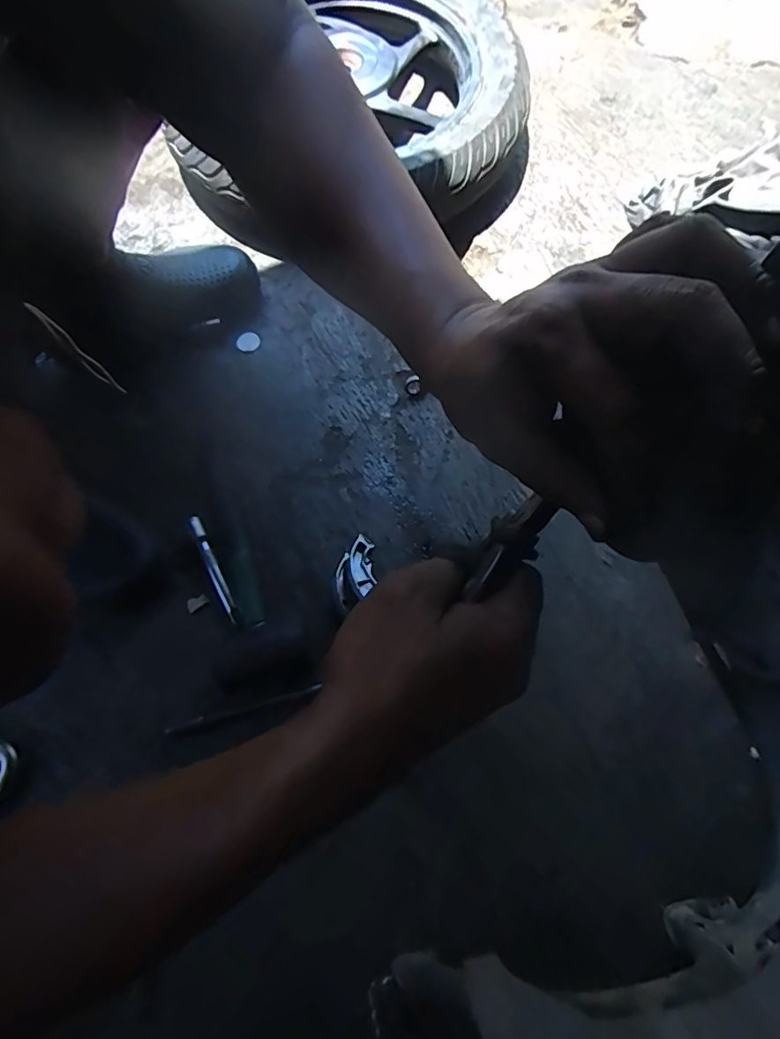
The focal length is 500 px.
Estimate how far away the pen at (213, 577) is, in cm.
52.5
